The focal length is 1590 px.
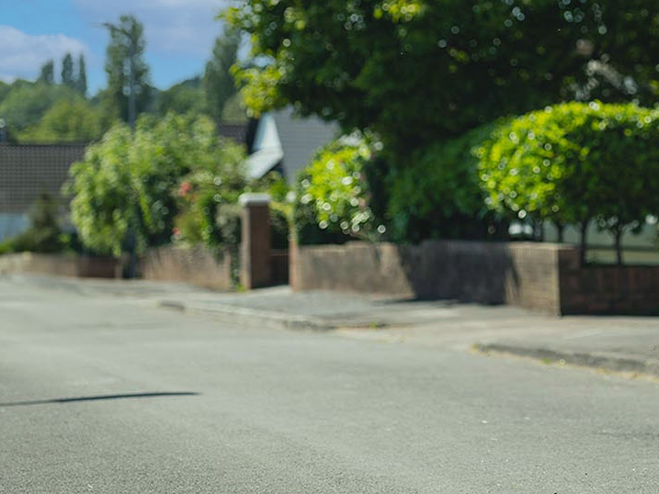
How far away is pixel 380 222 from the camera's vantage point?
20521 millimetres

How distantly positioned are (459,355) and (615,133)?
3994mm

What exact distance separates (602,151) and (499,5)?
11.0 feet

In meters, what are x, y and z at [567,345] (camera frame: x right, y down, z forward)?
(1.68, 0.70, 11.16)

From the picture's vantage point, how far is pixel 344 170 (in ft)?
69.1

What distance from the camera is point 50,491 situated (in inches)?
228

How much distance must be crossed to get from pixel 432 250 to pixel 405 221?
1.11 meters

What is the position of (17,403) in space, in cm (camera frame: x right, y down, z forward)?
(-164, 83, 889)

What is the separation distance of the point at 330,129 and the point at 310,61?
29.7 m

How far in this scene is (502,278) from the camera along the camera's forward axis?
16229mm

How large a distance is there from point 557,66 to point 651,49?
1.15 meters

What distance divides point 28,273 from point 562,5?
30.9 m

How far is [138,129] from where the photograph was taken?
1470 inches

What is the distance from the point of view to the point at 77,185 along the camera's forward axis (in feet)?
132

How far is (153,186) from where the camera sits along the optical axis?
35817mm

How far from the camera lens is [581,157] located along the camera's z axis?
48.6 ft

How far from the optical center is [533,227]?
16.6 metres

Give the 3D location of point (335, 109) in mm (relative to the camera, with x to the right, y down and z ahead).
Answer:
(86, -1673, 19512)
